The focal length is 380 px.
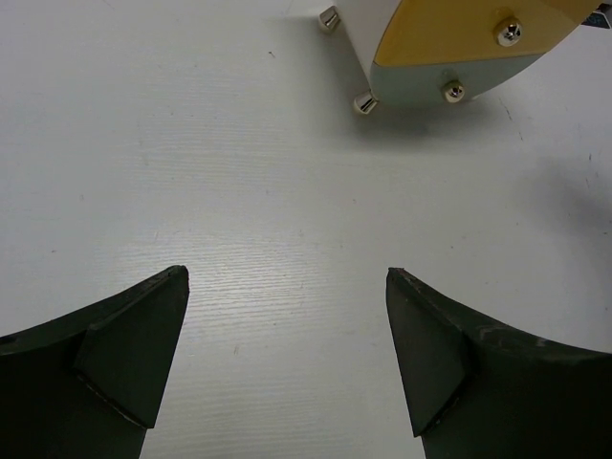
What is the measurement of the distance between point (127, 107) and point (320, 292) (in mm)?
261

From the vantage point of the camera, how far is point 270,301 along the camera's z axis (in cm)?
33.5

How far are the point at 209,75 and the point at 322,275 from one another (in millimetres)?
247

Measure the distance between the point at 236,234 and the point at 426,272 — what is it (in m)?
0.19

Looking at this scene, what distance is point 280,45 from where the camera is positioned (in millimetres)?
441

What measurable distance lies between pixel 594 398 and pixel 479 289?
1.221 feet

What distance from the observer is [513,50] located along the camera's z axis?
14.22 inches

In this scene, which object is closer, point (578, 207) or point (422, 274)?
point (422, 274)

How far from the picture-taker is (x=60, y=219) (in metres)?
0.32

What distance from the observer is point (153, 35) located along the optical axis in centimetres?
40.6

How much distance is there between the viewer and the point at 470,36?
0.32 metres

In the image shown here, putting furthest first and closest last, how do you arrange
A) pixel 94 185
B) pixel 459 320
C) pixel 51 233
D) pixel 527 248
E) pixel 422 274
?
pixel 527 248 > pixel 422 274 > pixel 94 185 > pixel 51 233 > pixel 459 320

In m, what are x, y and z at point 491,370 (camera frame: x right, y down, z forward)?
(0.035, 0.025, 0.067)

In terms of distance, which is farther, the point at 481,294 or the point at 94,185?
the point at 481,294

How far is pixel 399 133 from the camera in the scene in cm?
43.4

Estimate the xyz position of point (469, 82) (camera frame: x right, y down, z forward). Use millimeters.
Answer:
(181, -160, 395)

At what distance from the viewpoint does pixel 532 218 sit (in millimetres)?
435

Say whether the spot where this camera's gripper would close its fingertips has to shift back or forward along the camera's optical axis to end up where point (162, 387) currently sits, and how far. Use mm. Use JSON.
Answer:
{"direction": "back", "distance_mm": 25}

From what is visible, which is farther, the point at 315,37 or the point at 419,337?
the point at 315,37

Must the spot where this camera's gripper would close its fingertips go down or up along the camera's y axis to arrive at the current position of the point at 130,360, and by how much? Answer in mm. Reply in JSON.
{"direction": "down", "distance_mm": 18}

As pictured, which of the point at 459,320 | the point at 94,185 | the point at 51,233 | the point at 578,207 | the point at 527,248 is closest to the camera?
the point at 459,320

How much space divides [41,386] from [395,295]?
105 millimetres

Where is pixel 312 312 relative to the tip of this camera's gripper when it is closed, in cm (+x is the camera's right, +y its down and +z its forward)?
(1.7, 5.5, 19.0)

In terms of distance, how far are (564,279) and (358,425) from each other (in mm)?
288

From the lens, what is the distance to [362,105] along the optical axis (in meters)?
0.41

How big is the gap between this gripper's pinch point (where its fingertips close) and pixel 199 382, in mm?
197

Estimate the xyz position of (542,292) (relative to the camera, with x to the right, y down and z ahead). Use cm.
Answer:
(26.4, 6.4, 40.2)
